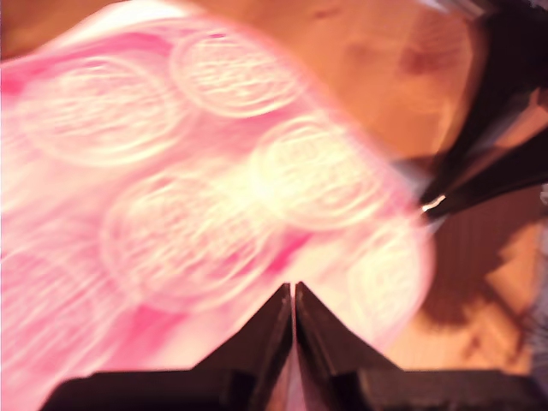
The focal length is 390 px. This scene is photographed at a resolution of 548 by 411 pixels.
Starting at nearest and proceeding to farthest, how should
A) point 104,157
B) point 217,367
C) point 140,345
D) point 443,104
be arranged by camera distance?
point 217,367 → point 140,345 → point 104,157 → point 443,104

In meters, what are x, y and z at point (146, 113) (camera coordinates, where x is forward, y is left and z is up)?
(0.266, 0.091, 0.066)

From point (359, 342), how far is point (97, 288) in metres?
0.160

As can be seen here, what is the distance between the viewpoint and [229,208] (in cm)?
23.6

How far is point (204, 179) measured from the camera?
24.5cm

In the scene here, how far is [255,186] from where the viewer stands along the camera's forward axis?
0.810ft

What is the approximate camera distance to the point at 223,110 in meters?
0.276

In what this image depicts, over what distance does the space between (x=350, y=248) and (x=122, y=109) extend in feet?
0.588

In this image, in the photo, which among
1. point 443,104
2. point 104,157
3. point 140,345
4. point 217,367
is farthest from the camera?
point 443,104

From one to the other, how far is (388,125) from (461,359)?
16.9cm

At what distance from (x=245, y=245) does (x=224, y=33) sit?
0.196 m

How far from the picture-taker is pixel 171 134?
260mm

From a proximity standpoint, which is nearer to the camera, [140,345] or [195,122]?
[140,345]

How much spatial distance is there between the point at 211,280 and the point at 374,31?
271 mm

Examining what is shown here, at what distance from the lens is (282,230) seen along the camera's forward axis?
0.750 ft

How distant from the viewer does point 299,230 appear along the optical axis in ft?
0.755

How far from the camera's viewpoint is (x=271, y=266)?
0.707 feet

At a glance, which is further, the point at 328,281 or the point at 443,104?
the point at 443,104

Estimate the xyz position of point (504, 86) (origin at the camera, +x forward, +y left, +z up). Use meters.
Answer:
(0.154, -0.089, 0.049)

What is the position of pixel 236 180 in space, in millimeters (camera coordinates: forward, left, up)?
(248, 28, 19)

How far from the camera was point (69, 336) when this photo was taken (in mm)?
192

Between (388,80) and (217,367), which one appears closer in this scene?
(217,367)

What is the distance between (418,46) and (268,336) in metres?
0.334
